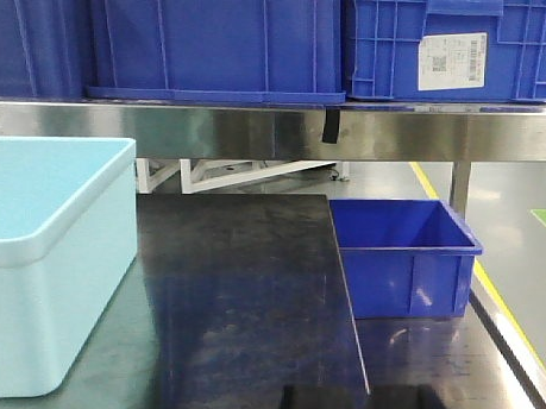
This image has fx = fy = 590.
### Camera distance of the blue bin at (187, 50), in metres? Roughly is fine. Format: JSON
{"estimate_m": 0.77}

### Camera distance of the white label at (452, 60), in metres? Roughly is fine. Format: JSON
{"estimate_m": 0.81}

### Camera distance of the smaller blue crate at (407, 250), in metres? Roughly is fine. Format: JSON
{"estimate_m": 1.16}

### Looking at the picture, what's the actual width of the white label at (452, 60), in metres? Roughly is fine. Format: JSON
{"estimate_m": 0.09}

